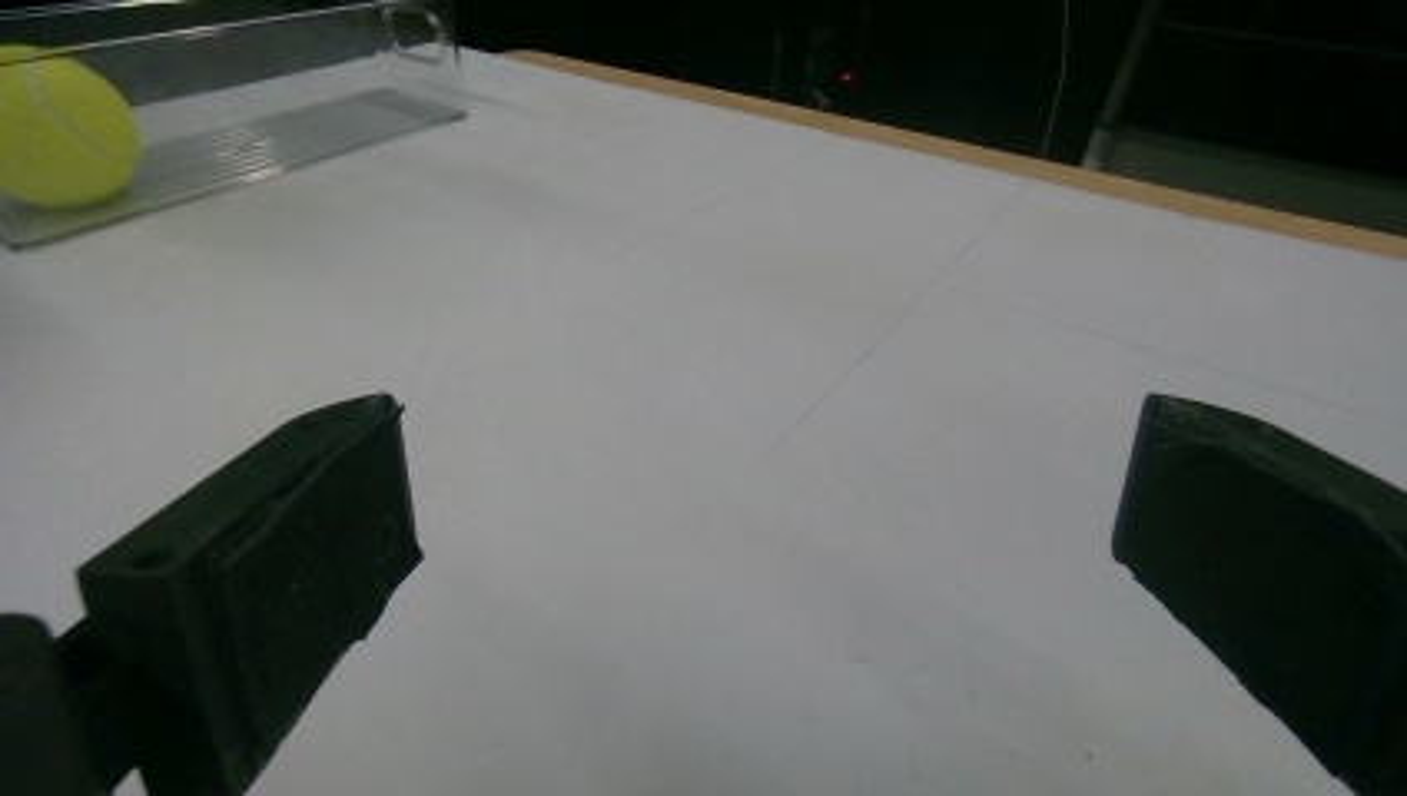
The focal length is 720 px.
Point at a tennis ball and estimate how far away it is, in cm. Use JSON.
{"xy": [71, 144], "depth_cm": 30.5}
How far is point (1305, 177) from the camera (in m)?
1.31
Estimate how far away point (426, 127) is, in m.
0.44
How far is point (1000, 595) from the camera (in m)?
0.18
